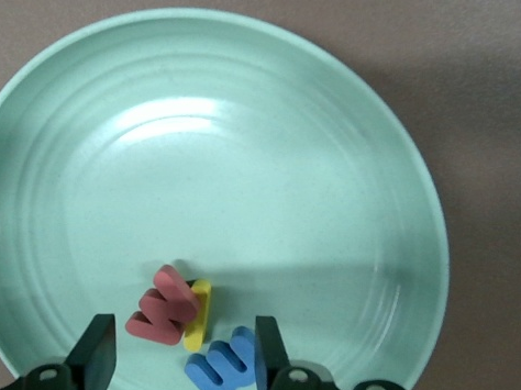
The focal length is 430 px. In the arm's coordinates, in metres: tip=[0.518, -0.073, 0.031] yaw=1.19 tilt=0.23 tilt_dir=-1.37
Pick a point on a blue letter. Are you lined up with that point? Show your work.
Blue letter: pixel (223, 364)
Where the gripper would land: (196, 322)
Error right in the picture ≈ 0.011 m
Error up in the picture ≈ -0.025 m
Picture right, in the arm's axes = (cos(yaw), sin(yaw)) = (cos(1.19), sin(1.19)) = (0.372, 0.928)
Picture up, in the arm's axes = (-sin(yaw), cos(yaw)) = (-0.928, 0.372)
Move = error right × picture right + error up × picture up = 0.011 × (0.372, 0.928) + (-0.025) × (-0.928, 0.372) = (0.027, 0.001) m
New position = tip + move = (0.518, -0.073) + (0.027, 0.001) = (0.545, -0.072) m
Length of the move = √(0.027² + 0.001²) = 0.027 m
Lined up (within 0.02 m)? 0.027 ≥ 0.02, so no
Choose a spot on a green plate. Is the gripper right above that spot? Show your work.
Green plate: pixel (186, 162)
Where the gripper would land: (196, 322)
Error right in the picture ≈ -0.005 m
Error up in the picture ≈ 0.068 m
Picture right, in the arm's axes = (cos(yaw), sin(yaw)) = (cos(1.19), sin(1.19)) = (0.372, 0.928)
Picture up, in the arm's axes = (-sin(yaw), cos(yaw)) = (-0.928, 0.372)
Move = error right × picture right + error up × picture up = -0.005 × (0.372, 0.928) + 0.068 × (-0.928, 0.372) = (-0.065, 0.021) m
New position = tip + move = (0.518, -0.073) + (-0.065, 0.021) = (0.453, -0.052) m
Length of the move = √((-0.065)² + 0.021²) = 0.068 m
Lined up (within 0.02 m)? 0.068 ≥ 0.02, so no
